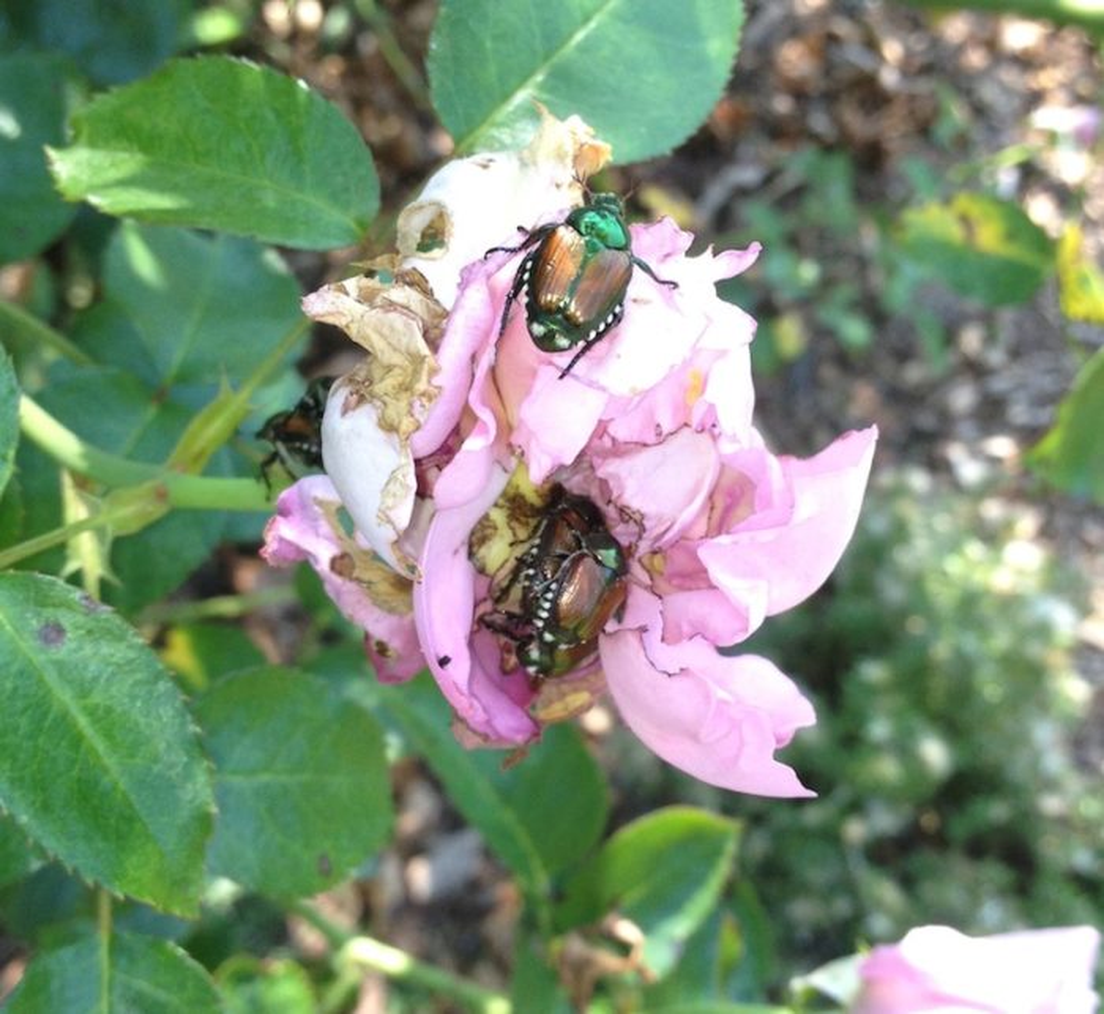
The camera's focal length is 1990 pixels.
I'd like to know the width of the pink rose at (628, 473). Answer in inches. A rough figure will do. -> 2
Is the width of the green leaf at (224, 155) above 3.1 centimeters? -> no
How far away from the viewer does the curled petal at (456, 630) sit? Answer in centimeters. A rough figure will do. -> 14
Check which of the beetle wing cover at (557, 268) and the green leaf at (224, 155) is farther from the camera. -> green leaf
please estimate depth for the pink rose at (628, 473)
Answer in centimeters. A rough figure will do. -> 15
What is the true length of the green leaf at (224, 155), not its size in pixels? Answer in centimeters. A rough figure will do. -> 3
